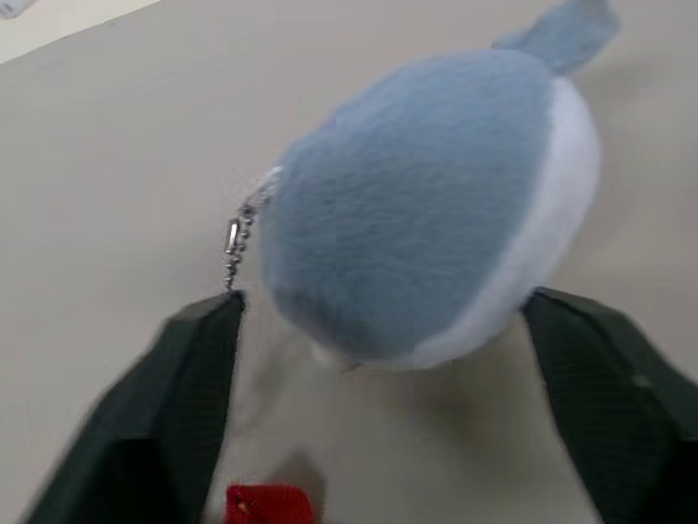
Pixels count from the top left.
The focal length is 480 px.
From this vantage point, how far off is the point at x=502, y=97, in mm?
That's 98 mm.
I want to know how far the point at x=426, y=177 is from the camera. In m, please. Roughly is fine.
Approximately 0.09 m.
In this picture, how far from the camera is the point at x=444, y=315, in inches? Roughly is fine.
Roughly 4 in from the viewpoint.
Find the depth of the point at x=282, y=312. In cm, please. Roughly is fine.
10 cm, roughly.
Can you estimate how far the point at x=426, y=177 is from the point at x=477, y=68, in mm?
29 mm or so.
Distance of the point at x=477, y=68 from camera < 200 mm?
yes
